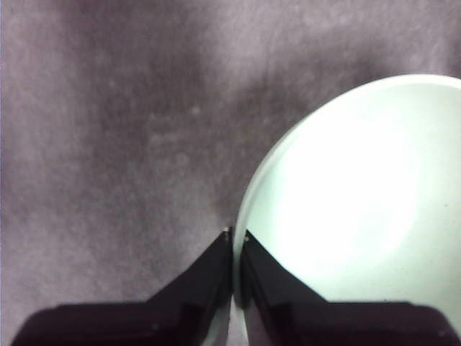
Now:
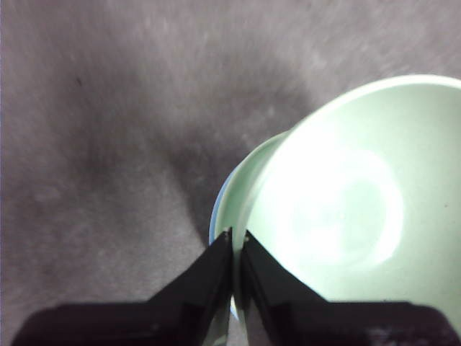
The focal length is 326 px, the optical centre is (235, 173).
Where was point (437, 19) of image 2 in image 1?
out of view
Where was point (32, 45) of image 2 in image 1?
out of view
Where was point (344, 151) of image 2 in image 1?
out of view
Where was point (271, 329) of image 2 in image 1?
on the gripper
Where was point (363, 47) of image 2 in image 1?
out of view
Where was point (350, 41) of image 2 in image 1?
out of view
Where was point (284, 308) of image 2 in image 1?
on the gripper
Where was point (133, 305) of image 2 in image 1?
on the gripper
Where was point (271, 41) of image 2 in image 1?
out of view
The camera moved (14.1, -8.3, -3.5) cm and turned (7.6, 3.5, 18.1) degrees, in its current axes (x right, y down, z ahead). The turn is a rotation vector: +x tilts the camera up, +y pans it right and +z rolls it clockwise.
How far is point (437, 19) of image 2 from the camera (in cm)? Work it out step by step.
In image 1: out of view, so can't triangulate
Depth by eye ≈ 37.0 cm
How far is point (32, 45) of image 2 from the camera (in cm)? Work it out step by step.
In image 1: out of view, so can't triangulate
Depth by eye ≈ 25.8 cm
